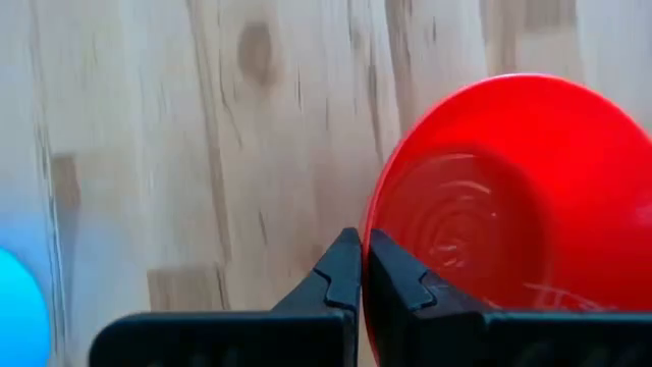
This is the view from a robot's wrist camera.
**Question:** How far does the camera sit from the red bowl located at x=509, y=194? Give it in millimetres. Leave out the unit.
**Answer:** 141

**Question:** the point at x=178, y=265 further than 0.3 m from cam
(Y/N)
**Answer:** N

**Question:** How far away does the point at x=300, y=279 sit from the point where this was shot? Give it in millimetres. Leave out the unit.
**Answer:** 159

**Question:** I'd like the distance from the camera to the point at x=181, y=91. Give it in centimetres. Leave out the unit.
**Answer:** 16

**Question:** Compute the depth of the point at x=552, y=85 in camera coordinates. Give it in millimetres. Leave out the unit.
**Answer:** 109

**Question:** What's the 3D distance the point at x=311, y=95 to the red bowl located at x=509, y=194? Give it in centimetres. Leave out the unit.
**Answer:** 10

